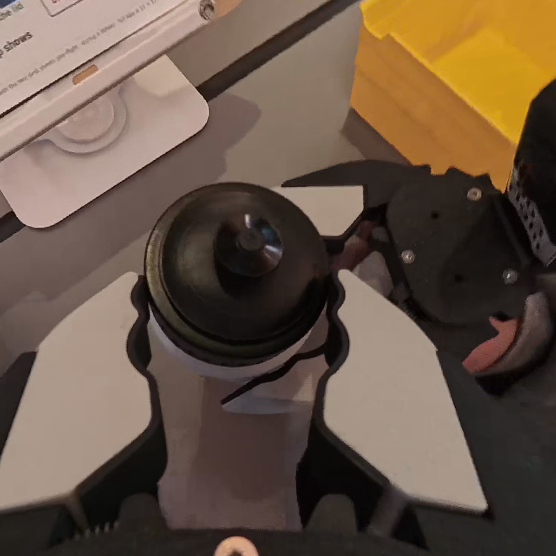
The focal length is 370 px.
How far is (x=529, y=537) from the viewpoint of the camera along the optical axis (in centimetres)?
5.7

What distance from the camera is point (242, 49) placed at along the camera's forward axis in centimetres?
43.3

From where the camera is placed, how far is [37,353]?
8.2 cm

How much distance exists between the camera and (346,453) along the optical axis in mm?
66

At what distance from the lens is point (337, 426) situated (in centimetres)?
7.1

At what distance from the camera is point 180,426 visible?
0.995ft

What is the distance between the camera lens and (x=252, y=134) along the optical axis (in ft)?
1.309

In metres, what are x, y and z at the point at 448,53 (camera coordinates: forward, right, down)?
(0.438, 0.176, -0.237)

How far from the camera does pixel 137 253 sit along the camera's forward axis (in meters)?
0.351

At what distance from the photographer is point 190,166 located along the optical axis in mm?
384

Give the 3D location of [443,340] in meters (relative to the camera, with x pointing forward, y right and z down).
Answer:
(0.171, 0.071, 0.029)

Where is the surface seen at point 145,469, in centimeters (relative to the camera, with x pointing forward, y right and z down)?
(6.7, -2.6, 3.7)
